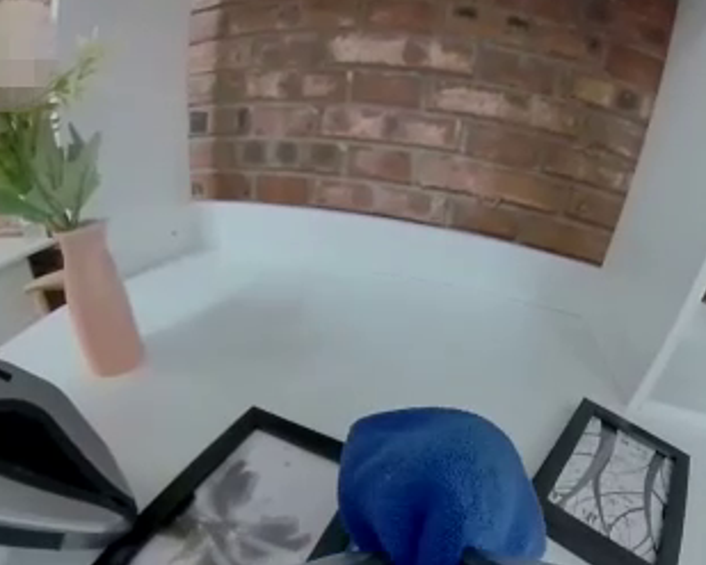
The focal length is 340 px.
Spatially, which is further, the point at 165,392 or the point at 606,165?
the point at 606,165

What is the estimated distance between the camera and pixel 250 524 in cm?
15.6

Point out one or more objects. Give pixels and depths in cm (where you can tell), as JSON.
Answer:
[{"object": "branch-like line drawing", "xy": [613, 488], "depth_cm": 16.6}, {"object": "cloth", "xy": [432, 474], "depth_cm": 9.2}, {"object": "pink vase", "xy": [101, 293]}, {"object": "brick wall", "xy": [410, 76], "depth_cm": 52.4}]

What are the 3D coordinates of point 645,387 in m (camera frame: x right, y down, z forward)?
(0.281, 0.086, 0.249)

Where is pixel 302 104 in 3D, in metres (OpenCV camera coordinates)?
(-0.090, -0.302, 0.595)

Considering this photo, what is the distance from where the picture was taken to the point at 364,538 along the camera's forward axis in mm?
91

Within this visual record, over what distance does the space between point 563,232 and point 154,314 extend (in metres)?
0.600

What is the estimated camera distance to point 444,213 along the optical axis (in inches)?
22.68

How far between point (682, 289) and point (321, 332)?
0.358 m

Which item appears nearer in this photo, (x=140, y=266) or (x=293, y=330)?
(x=293, y=330)

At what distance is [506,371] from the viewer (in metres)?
0.314

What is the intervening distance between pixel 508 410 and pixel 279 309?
0.922ft

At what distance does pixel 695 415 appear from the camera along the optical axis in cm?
23.8

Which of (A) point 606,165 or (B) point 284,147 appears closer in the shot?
(A) point 606,165

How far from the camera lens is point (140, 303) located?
439 mm

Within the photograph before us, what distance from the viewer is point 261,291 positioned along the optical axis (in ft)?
1.538

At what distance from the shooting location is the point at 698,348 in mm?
367

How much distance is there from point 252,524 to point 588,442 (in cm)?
25.0
